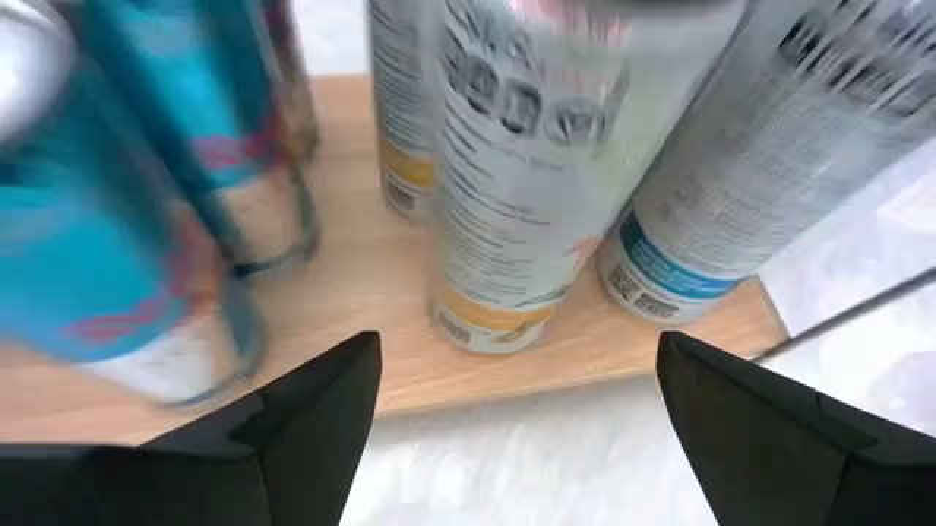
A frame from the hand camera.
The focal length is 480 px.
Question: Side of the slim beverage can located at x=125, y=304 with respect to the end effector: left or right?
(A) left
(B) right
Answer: (A) left

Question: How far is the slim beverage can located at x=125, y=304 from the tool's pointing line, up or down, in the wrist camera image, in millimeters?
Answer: Up 10 millimeters

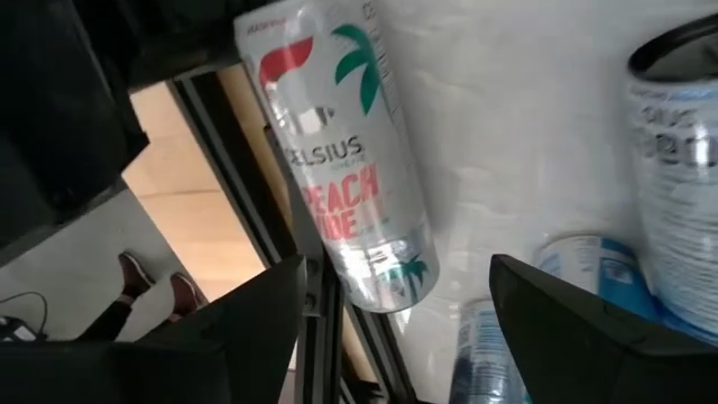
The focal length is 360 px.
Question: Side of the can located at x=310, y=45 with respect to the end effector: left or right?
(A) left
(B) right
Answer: (A) left

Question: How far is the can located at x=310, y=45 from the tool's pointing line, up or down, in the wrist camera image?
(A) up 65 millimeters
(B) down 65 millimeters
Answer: (A) up 65 millimeters

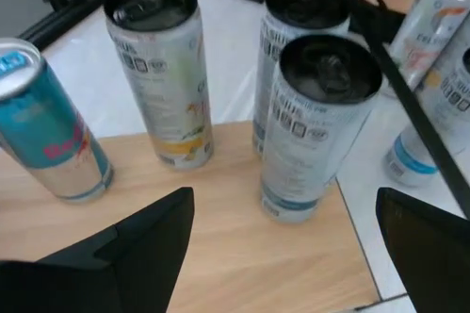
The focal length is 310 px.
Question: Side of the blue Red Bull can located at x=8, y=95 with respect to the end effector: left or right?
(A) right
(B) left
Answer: (B) left

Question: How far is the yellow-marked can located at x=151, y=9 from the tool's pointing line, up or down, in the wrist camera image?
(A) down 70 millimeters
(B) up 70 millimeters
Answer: (B) up 70 millimeters

